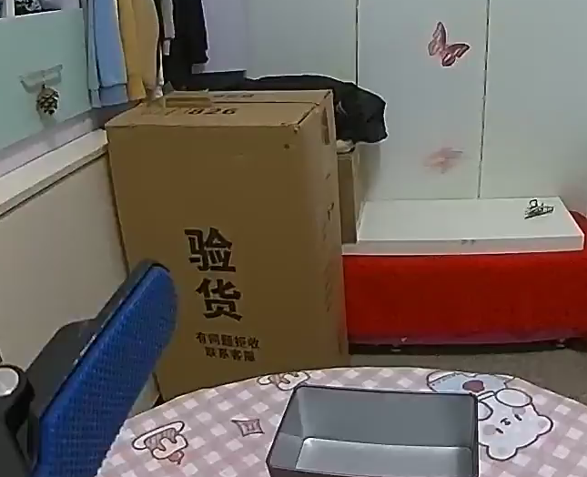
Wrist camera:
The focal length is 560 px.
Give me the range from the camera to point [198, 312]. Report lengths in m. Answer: 1.26
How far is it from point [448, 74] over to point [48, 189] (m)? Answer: 1.17
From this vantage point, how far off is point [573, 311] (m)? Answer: 1.46
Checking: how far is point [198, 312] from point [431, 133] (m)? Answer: 0.91
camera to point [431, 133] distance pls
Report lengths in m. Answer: 1.67
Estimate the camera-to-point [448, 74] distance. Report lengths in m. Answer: 1.58
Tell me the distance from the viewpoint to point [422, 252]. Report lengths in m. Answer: 1.51
